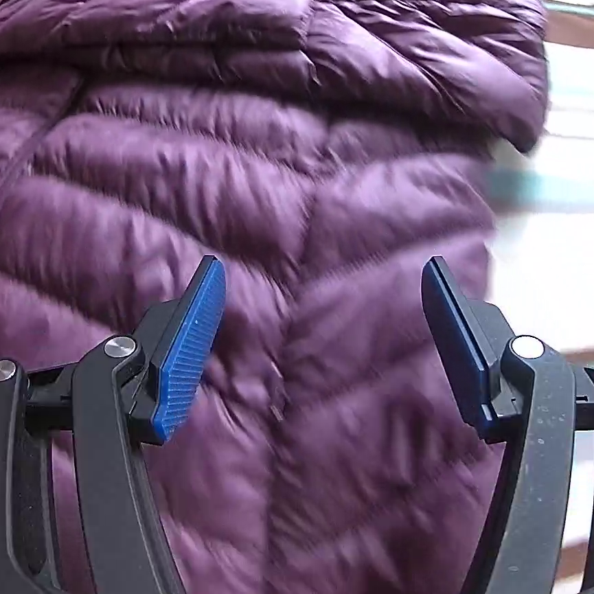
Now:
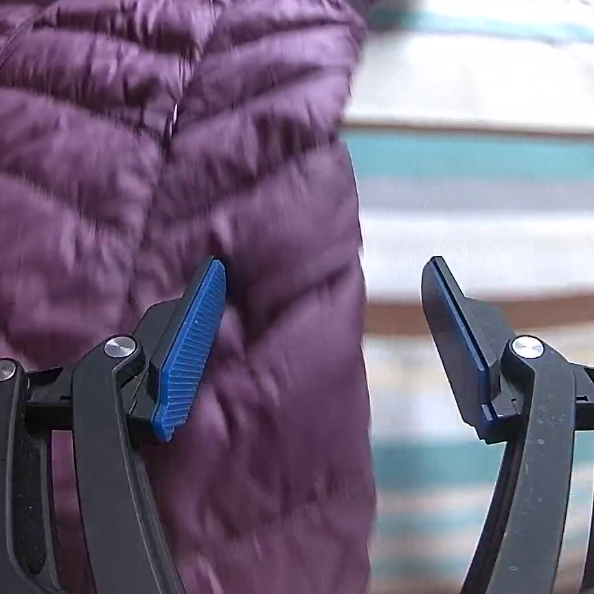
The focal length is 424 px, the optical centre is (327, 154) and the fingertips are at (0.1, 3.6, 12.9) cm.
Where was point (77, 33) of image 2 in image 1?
[102, 202]
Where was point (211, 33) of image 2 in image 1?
[305, 236]
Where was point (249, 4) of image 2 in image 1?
[350, 182]
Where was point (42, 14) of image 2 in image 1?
[45, 144]
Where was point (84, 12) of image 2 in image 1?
[106, 158]
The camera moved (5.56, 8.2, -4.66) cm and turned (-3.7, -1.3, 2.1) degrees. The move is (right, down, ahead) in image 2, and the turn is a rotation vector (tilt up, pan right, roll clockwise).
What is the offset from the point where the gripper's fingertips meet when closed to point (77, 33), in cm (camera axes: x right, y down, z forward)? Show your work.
In image 1: (102, 202)
Lens distortion: too large to triangulate
Depth: about 21.1 cm
Right of the camera: about -14.7 cm
Down from the camera: about -7.1 cm
Offset = (right, down, depth) - fingertips = (-14.7, -7.1, 21.1) - (0.1, 3.6, 12.9) = (-14.8, -10.7, 8.2) cm
Would closing now pinch that exact spot? no
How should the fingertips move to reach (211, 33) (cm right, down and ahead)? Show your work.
In image 1: (305, 236)
Lens distortion: small
Corrected for the turn = (305, 236) rotated by (3.7, 1.3, -2.1) degrees = (317, 208)
Disparity in y = 208 - 33 = 175 px
Pixels from centre = 208 - 154 = 54 px
Depth = (focal length * move down - pixels from centre * move ahead) / disparity = (424 * 8.2 - 54 * (-4.66)) / 175 = (3476.8 - (-251.64)) / 175 = 3728.44 / 175 = 21.3 cm
Right of the camera: about -6.2 cm
Down from the camera: about -6.4 cm
Offset = (right, down, depth) - fingertips = (-6.2, -6.4, 21.3) - (0.1, 3.6, 12.9) = (-6.3, -10.0, 8.4) cm
Would closing now pinch that exact spot? no
